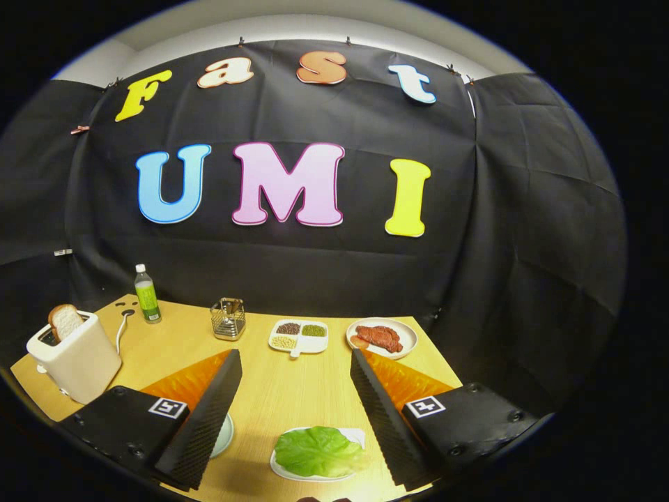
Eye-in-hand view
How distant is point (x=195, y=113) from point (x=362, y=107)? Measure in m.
About 0.615 m apart.
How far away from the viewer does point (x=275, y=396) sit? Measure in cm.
Approximately 35.7 cm.
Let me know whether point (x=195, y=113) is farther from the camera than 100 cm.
no
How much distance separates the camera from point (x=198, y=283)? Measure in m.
Roughly 0.725 m.
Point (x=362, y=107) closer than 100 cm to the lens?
yes
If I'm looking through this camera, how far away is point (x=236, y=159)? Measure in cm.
Estimated at 65.1 cm.
